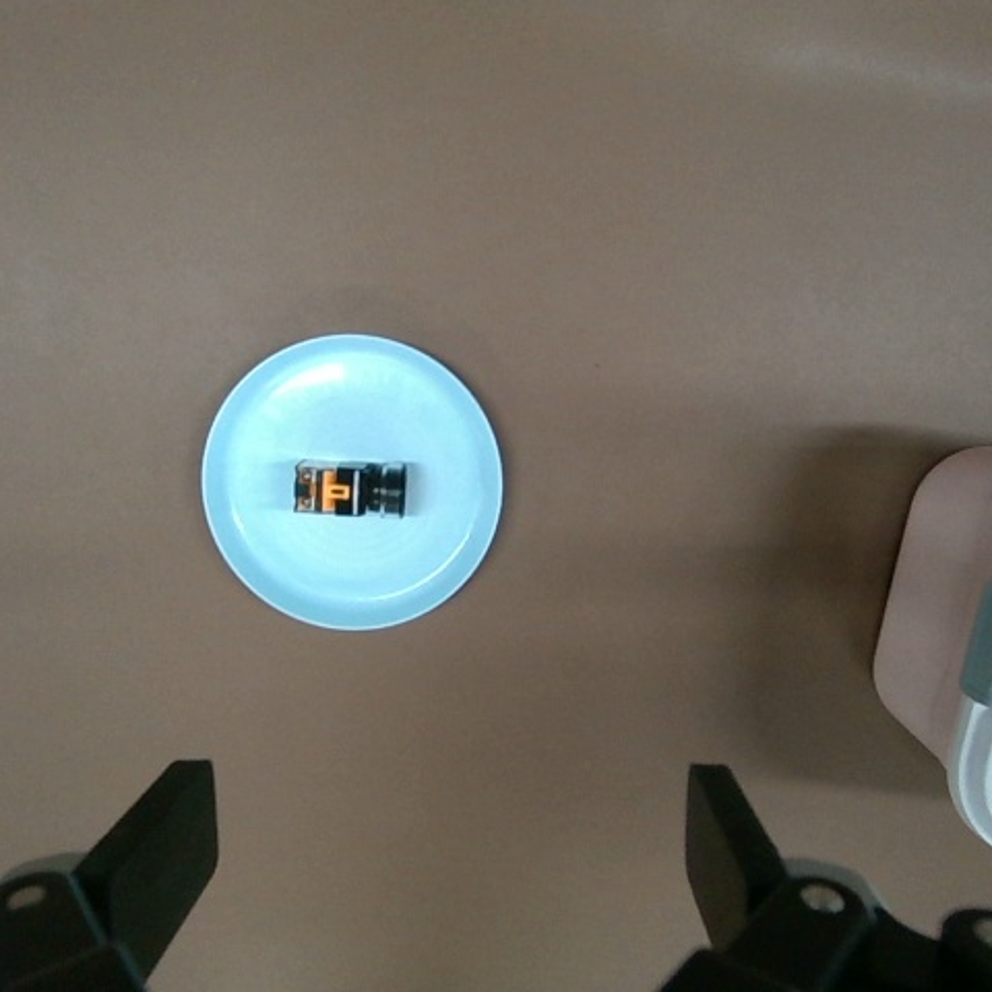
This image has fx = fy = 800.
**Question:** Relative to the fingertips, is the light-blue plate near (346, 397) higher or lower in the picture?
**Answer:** Higher

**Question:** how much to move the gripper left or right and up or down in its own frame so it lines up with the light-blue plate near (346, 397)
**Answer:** Left 8.8 centimeters, then up 9.9 centimeters

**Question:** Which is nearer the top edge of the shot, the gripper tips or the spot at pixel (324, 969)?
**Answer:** The gripper tips

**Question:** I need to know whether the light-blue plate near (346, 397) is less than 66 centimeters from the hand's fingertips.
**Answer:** Yes

